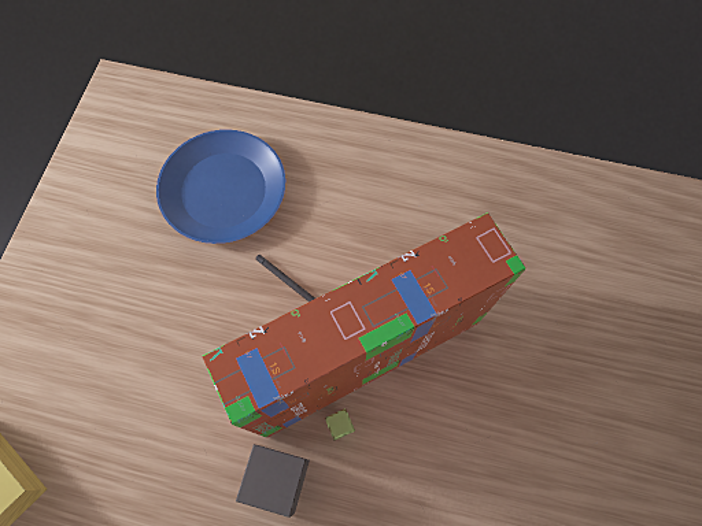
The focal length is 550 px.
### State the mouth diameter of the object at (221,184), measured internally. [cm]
14.5

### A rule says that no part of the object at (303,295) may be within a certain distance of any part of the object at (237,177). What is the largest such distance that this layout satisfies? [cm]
2.4

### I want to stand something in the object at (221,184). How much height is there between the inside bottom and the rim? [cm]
1.4

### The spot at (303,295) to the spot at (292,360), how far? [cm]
20.0

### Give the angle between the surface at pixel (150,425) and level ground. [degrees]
0

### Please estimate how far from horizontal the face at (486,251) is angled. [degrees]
0

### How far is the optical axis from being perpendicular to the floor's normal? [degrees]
69

